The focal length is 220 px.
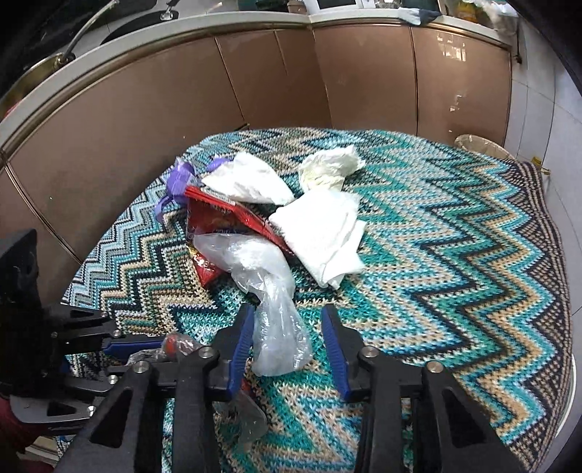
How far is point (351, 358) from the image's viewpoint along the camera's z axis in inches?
3.02

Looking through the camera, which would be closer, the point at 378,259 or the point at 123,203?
the point at 378,259

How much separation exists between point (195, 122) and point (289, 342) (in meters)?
0.54

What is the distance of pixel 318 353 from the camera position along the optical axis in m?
0.12

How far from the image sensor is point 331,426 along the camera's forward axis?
0.09m

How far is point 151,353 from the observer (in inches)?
4.95

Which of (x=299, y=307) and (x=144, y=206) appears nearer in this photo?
(x=299, y=307)

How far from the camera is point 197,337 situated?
0.14 meters

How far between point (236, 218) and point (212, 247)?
0.02m

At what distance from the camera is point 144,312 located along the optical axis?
0.17 meters

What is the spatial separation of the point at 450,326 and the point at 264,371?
0.11m

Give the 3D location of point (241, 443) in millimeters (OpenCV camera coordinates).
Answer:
(-26, 107, 90)

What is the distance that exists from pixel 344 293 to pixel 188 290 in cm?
12.2

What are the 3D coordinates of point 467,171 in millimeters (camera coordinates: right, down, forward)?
(201, -92, 177)

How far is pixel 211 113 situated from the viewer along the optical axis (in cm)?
46.9

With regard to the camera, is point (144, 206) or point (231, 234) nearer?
point (231, 234)

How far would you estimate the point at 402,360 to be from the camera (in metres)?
0.10

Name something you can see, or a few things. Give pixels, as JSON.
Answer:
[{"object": "lined bin", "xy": [480, 146]}, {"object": "clear plastic bag", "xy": [280, 328]}]
